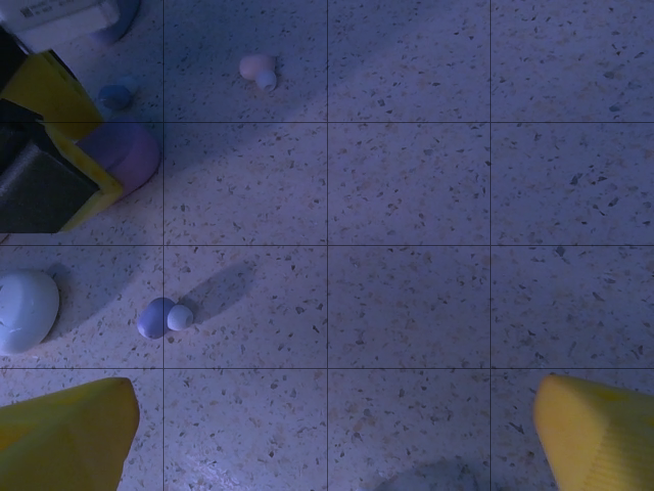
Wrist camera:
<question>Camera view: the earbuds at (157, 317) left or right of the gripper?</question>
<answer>The earbuds at (157, 317)? left.</answer>
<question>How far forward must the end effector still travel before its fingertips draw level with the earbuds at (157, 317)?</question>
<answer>9.0 cm in the pointing direction.</answer>
